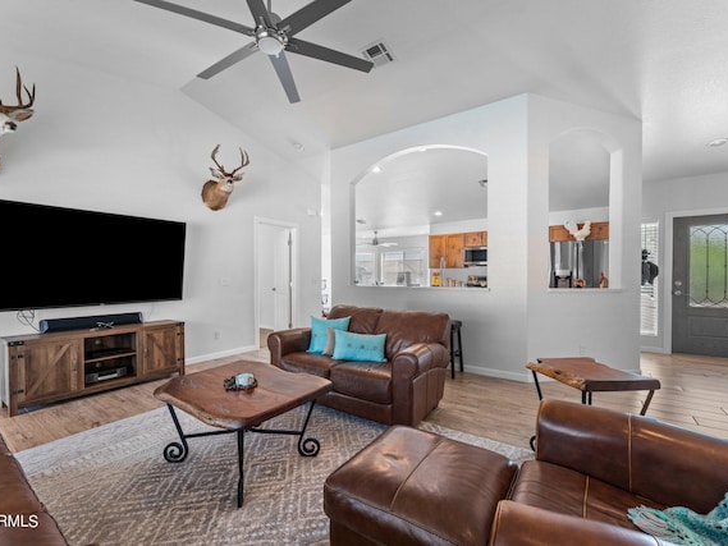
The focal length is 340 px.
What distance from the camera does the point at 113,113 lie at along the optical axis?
149 inches

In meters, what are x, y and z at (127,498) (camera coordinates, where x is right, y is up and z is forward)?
(-1.28, -1.22, 1.81)

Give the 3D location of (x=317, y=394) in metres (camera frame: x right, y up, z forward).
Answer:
(-0.29, -0.77, 2.15)

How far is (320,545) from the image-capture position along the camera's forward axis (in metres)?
1.53

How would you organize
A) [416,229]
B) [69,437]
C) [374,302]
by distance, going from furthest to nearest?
[416,229], [374,302], [69,437]

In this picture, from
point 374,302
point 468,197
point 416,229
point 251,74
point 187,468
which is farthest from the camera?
point 416,229

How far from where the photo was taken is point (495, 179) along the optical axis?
3.99 m

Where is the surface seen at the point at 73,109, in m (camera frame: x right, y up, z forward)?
(-3.03, 1.71, 3.49)

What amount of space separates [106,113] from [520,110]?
15.0ft

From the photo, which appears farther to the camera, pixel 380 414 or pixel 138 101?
pixel 138 101

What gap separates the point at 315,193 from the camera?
6.48 metres

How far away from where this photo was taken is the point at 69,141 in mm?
3462

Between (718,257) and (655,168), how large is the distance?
5.24ft

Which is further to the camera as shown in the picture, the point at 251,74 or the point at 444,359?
the point at 251,74

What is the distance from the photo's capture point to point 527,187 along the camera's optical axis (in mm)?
3774

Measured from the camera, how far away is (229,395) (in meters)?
2.03

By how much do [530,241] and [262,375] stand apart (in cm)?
308

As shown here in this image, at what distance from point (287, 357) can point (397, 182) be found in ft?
13.8

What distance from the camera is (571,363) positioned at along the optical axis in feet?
8.29

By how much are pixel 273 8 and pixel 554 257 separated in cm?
491

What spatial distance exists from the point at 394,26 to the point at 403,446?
324 centimetres

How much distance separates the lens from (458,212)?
739cm
